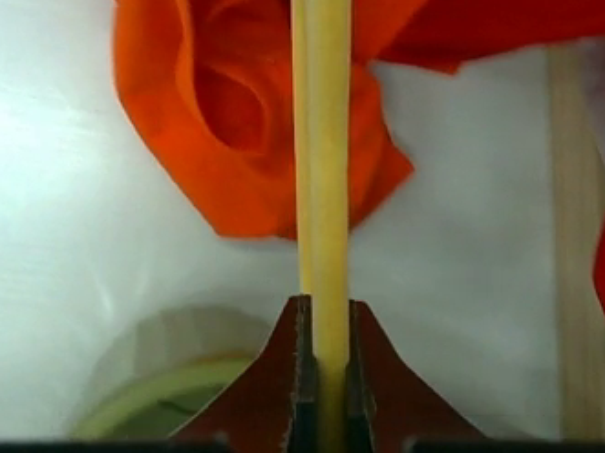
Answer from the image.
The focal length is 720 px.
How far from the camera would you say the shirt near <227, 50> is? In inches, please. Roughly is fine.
Estimated at 14 inches.
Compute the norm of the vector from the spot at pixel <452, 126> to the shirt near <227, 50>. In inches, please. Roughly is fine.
About 7 inches, straight-line.
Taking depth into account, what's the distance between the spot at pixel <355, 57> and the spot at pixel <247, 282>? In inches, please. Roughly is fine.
Around 6 inches.
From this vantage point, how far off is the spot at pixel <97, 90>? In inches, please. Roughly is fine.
It's 16 inches away.
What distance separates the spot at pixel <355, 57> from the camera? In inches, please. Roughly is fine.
Roughly 15 inches from the viewpoint.
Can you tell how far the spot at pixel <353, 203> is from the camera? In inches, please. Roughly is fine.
Close to 16 inches.
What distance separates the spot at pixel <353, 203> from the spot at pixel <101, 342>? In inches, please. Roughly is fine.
7 inches or so.
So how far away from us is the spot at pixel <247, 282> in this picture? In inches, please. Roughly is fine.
18 inches or so.
